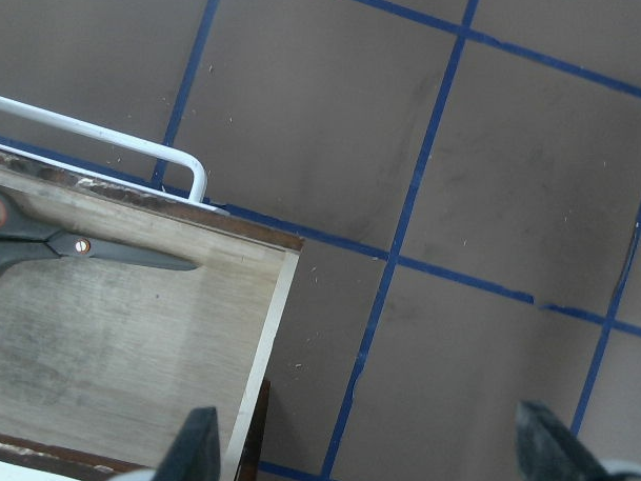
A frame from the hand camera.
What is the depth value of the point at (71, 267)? 35.5 cm
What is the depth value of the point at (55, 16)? 46.5 cm
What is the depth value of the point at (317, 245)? 48.7 cm
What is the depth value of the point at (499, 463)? 50.6 cm
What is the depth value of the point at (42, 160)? 31.0 cm
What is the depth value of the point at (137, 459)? 35.3 cm
